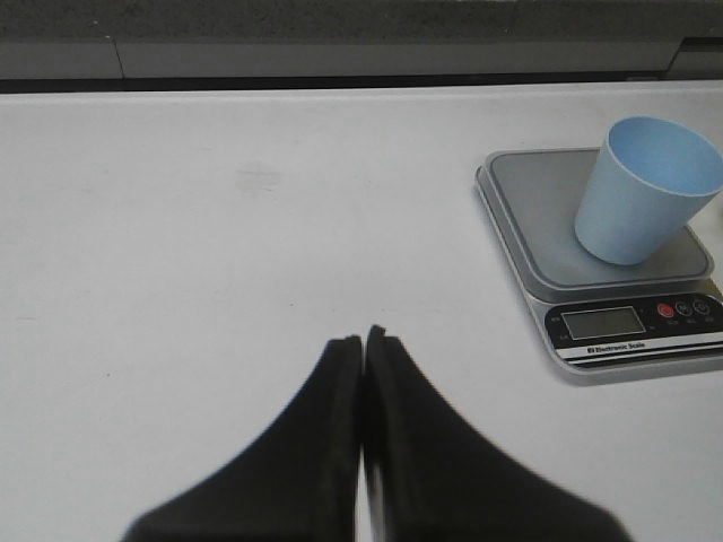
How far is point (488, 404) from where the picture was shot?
36.0 centimetres

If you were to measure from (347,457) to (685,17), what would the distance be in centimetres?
65.7

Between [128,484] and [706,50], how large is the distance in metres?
0.709

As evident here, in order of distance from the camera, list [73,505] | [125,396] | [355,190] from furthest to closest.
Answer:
[355,190]
[125,396]
[73,505]

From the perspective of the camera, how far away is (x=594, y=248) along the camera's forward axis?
0.396 metres

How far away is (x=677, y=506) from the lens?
327 millimetres

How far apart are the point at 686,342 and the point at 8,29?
593 millimetres

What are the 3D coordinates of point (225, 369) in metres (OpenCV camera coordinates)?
(-0.089, 0.081, 0.361)

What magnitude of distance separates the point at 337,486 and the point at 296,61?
535 millimetres

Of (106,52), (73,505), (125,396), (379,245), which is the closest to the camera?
(73,505)

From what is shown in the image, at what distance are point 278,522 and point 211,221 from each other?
40.7 cm

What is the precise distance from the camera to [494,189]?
448 millimetres

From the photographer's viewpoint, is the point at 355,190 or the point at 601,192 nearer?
the point at 601,192

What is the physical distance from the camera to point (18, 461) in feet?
1.031

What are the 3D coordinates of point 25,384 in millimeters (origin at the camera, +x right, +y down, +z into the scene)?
(-207, 85, 344)

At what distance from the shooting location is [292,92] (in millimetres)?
569

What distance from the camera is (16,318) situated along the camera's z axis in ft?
1.224

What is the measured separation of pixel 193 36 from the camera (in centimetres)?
51.2

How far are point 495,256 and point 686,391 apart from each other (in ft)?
0.520

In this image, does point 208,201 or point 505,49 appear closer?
point 208,201

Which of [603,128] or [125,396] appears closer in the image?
[125,396]

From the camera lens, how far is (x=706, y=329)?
0.389 metres

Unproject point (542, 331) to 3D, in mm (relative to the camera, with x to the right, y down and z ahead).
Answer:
(123, 58, 380)
